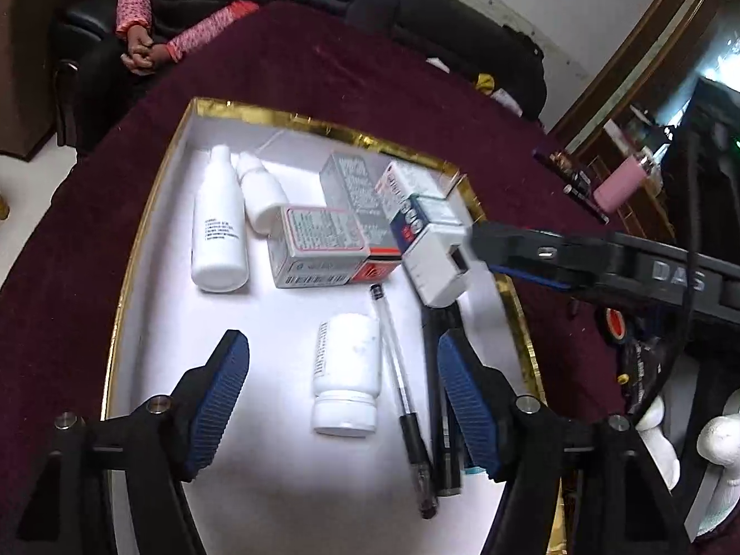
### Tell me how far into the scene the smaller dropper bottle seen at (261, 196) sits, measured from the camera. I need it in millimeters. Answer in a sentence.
The smaller dropper bottle seen at (261, 196) has a depth from the camera of 194 mm.

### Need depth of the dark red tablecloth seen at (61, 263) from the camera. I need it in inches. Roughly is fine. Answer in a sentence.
The camera is separated from the dark red tablecloth seen at (61, 263) by 6 in.

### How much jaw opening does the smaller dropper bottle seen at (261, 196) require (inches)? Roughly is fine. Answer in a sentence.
To grasp the smaller dropper bottle seen at (261, 196), the gripper must open about 1 in.

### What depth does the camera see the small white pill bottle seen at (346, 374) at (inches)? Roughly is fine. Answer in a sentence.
The small white pill bottle seen at (346, 374) appears at a camera distance of 6 in.

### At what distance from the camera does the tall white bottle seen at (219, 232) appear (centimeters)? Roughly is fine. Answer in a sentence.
The distance between the lens and the tall white bottle seen at (219, 232) is 17 cm.

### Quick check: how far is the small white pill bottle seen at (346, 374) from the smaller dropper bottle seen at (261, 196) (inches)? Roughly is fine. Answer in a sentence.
As the crow flies, the small white pill bottle seen at (346, 374) to the smaller dropper bottle seen at (261, 196) is 4 in.

